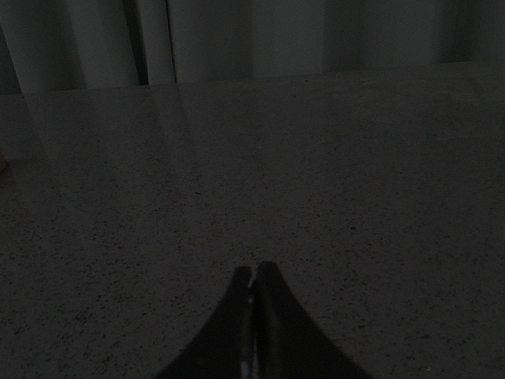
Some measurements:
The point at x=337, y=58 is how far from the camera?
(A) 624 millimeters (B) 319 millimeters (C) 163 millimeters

(A)

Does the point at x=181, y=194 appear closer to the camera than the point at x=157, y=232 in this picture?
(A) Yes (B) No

(B)

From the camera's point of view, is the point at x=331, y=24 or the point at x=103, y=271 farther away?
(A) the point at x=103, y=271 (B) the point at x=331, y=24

(B)

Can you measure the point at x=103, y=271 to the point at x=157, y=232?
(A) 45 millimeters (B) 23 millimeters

(A)

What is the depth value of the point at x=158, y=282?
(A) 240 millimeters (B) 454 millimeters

(A)

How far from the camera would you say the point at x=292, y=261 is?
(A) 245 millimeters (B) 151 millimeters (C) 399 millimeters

(A)

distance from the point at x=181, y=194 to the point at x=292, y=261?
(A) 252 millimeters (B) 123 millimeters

(B)

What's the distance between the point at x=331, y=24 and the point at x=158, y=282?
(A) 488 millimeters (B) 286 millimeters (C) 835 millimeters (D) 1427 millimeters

(A)

